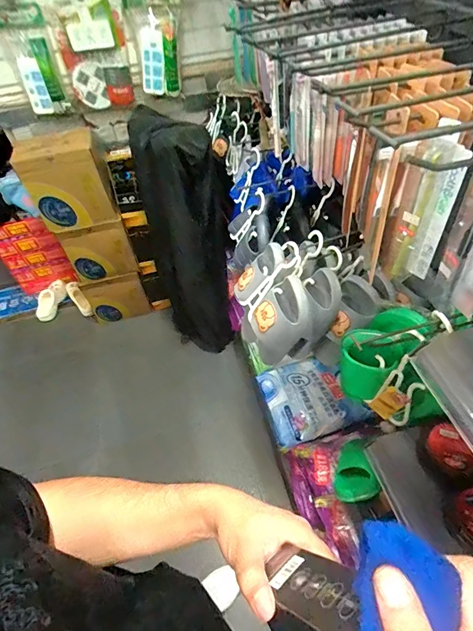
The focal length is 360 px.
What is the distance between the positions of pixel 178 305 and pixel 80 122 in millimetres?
889

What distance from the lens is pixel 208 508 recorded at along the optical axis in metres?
0.329

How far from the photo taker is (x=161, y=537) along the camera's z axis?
342 millimetres

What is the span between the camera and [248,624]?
107.4 centimetres

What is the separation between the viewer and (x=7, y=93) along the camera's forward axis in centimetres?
129.1

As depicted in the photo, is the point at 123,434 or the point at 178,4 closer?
the point at 178,4

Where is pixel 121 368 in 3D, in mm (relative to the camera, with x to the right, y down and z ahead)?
(-653, 298, 2026)

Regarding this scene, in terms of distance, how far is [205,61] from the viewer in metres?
1.357

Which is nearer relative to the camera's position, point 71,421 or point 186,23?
point 186,23

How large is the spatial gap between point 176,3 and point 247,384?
159.0cm

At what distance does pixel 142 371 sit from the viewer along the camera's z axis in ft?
6.727

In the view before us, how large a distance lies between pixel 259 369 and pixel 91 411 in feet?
3.943

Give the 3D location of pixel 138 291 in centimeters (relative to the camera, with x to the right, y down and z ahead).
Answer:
(-50.8, -12.7, 185.4)

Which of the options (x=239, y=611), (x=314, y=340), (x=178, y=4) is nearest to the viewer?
(x=314, y=340)

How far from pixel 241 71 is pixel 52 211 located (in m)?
0.838

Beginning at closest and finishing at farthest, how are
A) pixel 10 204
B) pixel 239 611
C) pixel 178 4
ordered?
pixel 239 611
pixel 178 4
pixel 10 204

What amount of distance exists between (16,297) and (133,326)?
69.9 centimetres

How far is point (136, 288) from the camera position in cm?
183.9

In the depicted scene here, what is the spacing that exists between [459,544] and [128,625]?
479 millimetres

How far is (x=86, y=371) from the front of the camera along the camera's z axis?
6.673ft

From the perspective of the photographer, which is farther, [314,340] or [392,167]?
[314,340]

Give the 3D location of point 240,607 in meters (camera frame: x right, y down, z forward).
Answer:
(0.012, 0.898, 1.104)

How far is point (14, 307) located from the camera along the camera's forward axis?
201.3 cm
